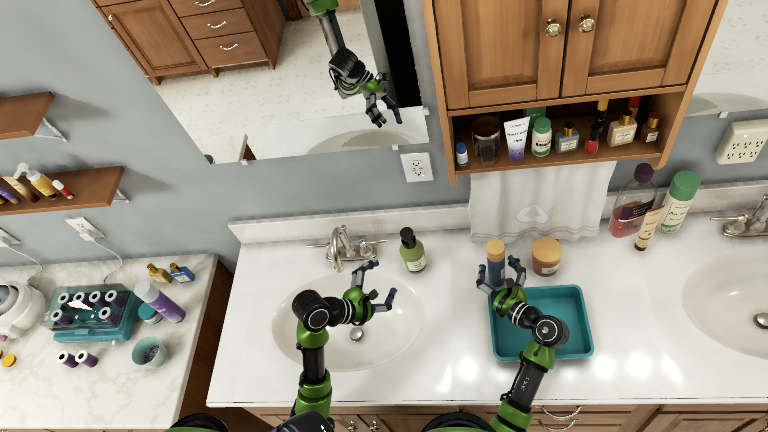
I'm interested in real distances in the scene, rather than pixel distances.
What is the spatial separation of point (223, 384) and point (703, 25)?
1.417 m

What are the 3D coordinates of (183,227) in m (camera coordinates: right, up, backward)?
(-0.665, -0.038, -1.730)

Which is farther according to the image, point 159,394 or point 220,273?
point 220,273

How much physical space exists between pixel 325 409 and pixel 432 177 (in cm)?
66.2

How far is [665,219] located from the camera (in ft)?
4.716

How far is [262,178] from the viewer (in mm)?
1490

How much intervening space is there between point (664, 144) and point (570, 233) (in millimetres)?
427

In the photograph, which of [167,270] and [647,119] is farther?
[167,270]

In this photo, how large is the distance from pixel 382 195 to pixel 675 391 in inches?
35.40

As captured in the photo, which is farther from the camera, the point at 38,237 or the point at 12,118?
the point at 38,237

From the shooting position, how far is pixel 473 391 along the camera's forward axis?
134.8 cm

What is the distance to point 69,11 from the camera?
1.053 meters

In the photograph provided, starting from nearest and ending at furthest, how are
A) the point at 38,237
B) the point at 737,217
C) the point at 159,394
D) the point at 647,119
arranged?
the point at 647,119
the point at 737,217
the point at 159,394
the point at 38,237

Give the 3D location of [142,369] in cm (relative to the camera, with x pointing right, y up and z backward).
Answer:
(-76.7, -48.8, -165.9)

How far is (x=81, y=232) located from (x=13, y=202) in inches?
12.08

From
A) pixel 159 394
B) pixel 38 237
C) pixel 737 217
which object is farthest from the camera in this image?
pixel 38 237

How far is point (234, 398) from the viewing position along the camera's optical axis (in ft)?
4.803

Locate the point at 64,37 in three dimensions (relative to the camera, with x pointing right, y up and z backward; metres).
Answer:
(-0.678, 0.379, -1.108)

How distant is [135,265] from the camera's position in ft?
6.235

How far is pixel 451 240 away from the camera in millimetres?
1610

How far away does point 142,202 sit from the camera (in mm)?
1617

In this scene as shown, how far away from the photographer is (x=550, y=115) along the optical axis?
1227 mm

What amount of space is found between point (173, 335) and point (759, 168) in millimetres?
1780
